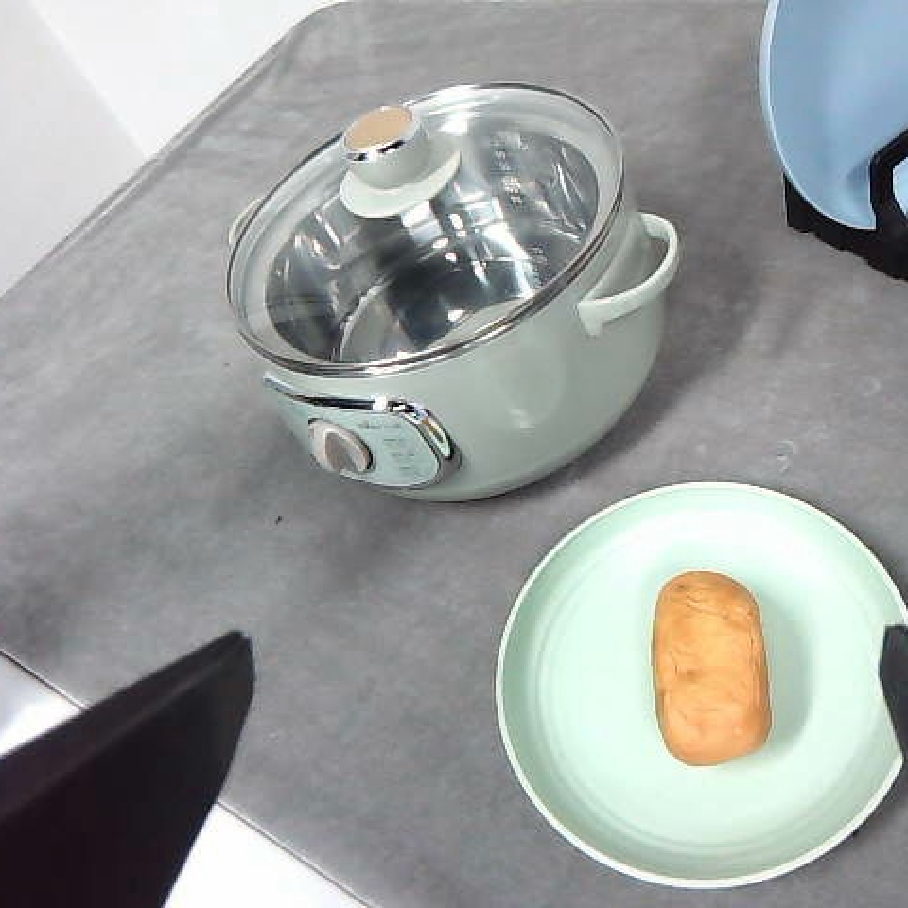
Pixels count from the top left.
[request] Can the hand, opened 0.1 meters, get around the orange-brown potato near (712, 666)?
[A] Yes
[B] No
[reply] A
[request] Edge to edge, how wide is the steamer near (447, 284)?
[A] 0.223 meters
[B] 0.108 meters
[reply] A
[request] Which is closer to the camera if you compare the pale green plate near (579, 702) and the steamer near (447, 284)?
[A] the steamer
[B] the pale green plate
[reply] B
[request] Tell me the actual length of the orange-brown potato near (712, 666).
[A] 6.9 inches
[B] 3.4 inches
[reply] B
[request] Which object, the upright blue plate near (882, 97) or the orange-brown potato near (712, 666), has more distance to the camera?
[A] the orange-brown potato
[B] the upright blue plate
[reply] B
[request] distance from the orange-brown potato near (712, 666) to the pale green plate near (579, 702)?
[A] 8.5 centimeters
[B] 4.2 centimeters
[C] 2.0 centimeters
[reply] A
